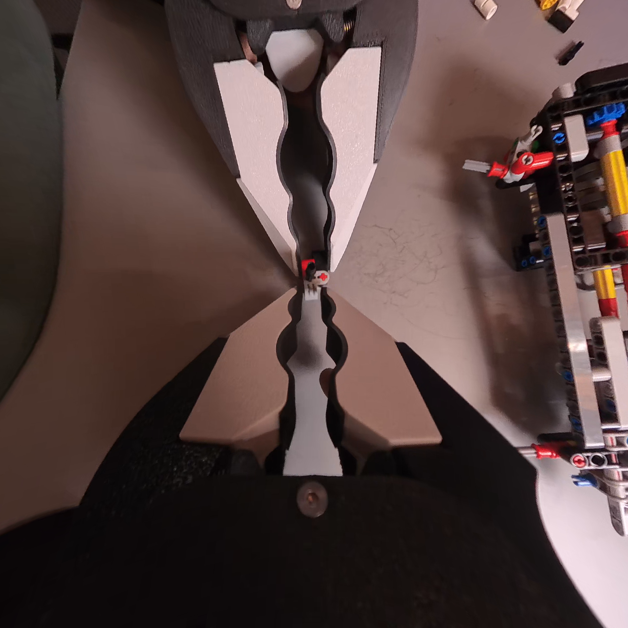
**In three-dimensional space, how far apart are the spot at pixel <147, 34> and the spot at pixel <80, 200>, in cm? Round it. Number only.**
13

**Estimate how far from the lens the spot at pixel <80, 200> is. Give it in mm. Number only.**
173

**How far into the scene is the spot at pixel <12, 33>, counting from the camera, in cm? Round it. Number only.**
15

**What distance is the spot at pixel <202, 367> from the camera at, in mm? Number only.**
83

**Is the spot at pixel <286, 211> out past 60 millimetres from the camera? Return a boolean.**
True

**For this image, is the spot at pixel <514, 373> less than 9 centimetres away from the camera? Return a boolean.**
False

